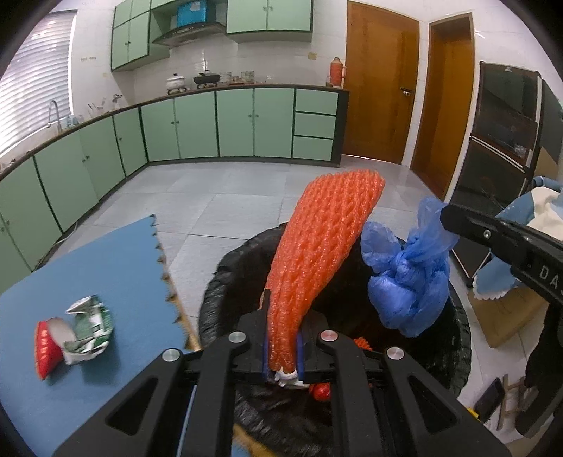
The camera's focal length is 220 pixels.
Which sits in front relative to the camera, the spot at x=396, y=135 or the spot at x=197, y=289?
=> the spot at x=197, y=289
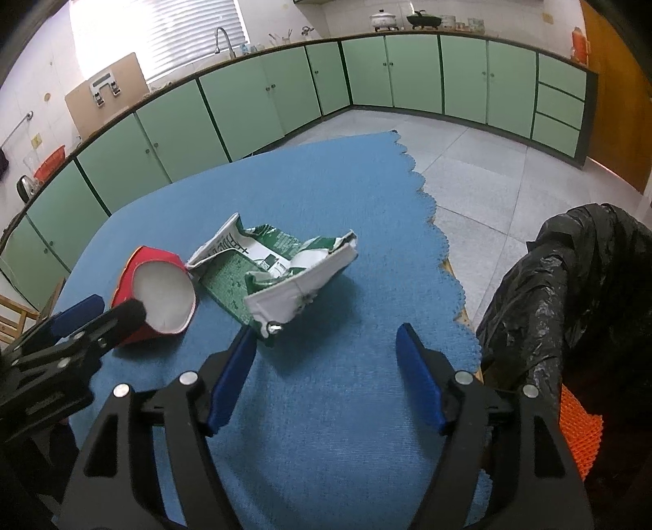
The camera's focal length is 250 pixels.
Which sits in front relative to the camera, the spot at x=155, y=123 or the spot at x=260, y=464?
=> the spot at x=260, y=464
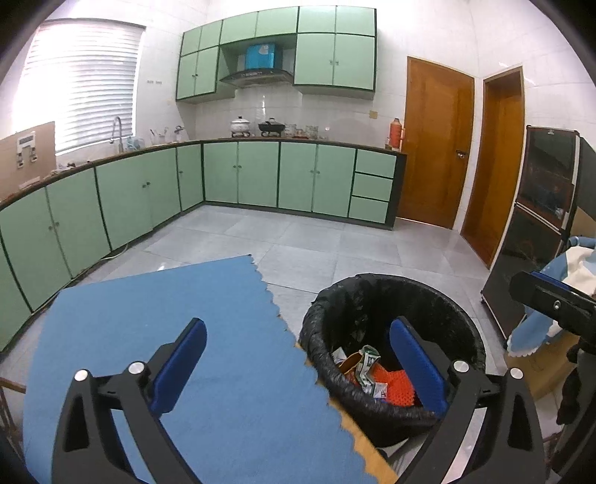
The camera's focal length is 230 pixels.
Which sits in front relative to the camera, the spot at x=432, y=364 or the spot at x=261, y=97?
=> the spot at x=432, y=364
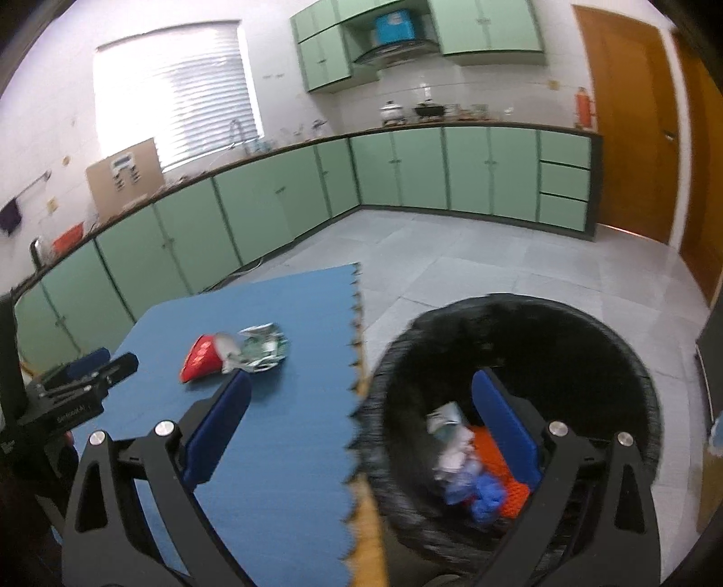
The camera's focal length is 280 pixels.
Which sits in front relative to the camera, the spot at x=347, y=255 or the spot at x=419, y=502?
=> the spot at x=419, y=502
